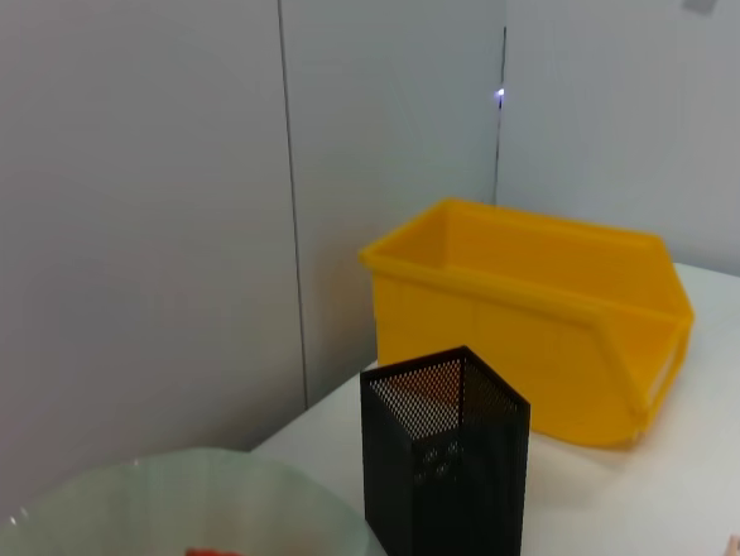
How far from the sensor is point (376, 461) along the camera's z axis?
43.5 centimetres

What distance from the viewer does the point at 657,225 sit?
84.7 cm

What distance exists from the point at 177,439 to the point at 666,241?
580 mm

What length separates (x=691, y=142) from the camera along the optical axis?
794 millimetres

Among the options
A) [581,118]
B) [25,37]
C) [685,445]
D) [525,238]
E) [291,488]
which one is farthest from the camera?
[581,118]

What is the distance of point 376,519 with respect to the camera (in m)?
0.46

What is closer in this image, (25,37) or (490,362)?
(25,37)

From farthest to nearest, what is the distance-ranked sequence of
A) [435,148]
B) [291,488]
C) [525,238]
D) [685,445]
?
[435,148] > [525,238] > [685,445] > [291,488]

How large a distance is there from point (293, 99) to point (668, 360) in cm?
32.4

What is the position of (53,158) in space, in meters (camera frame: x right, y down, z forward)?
(-0.159, -0.060, 0.393)

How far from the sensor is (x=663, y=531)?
0.47 m

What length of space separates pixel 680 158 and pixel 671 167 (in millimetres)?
13

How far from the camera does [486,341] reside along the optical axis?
0.54 meters

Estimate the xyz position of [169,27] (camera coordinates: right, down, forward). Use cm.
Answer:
(-11.2, -14.1, 43.7)

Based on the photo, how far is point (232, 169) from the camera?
506mm

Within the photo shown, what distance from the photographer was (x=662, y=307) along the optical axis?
594mm

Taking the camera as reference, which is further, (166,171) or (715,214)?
(715,214)

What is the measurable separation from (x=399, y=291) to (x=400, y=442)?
0.616 feet

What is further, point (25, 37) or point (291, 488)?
point (291, 488)

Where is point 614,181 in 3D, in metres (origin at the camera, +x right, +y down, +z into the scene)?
(0.269, -0.107, 0.853)

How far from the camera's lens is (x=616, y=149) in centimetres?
83.7

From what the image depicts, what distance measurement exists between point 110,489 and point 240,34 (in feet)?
0.94
